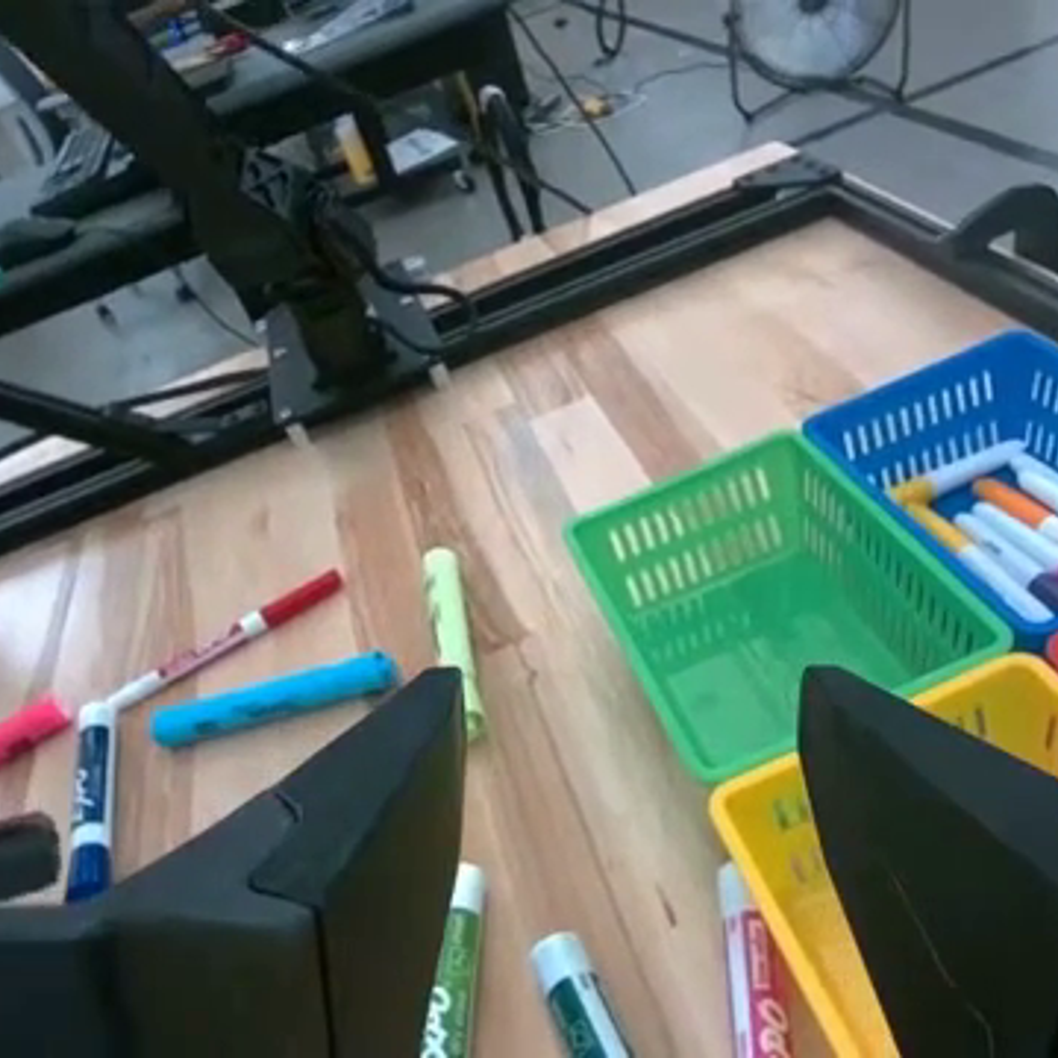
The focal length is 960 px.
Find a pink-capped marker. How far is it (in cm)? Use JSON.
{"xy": [1044, 556], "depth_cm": 37.7}
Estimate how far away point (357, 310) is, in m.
0.65
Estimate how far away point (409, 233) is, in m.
3.25
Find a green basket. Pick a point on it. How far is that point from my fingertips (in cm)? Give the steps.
Where the fingertips would meet: pixel (634, 698), depth ≈ 10.9 cm
Green basket: pixel (756, 574), depth ≈ 43.4 cm
Forward = object depth - fingertip depth = 43.4 - 10.9 = 32.5 cm
Right of the fingertips ≈ 8.7 cm
Down from the fingertips ≈ -0.1 cm
Straight-line distance = √(forward² + right² + down²) = √(32.5² + 8.7² + (-0.1)²) = 33.6 cm
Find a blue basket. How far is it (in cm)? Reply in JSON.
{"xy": [1012, 392], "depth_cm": 42.9}
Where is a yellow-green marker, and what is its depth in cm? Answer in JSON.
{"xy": [436, 562], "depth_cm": 48.5}
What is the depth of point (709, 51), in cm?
386.1
